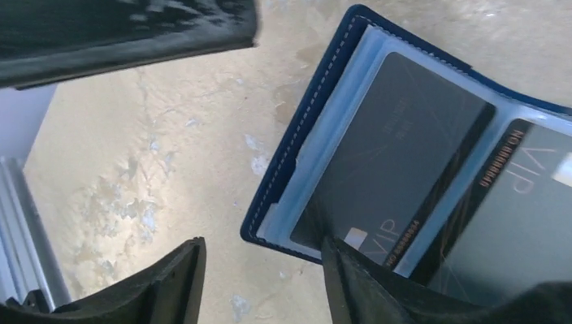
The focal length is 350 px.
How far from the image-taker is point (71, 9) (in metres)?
0.062

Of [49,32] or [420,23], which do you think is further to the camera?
[420,23]

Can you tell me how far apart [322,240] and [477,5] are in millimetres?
125

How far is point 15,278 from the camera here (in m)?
0.411

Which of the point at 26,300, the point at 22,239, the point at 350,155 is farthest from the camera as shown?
the point at 22,239

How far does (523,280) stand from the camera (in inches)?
5.30

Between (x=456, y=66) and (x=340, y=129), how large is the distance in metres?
0.052

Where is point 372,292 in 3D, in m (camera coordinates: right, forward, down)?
(0.020, 0.083, 0.031)

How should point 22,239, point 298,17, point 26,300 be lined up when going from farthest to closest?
1. point 22,239
2. point 26,300
3. point 298,17

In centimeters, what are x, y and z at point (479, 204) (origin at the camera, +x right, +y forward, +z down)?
(7.7, 14.3, 1.7)

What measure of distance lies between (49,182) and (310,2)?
36.2 centimetres

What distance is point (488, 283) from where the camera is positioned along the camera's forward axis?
14.0 cm

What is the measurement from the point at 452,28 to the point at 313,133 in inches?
3.47

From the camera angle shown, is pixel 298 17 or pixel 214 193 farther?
pixel 214 193

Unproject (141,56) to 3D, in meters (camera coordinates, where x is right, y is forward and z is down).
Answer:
(-0.028, 0.068, -0.021)

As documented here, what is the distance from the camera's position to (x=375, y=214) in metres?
0.151

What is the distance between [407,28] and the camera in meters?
0.177

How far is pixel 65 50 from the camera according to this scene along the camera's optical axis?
0.205ft

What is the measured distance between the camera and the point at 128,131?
0.307 metres

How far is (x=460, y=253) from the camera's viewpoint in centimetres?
14.6

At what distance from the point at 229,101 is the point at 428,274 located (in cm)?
16.1

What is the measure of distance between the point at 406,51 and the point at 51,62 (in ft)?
0.369
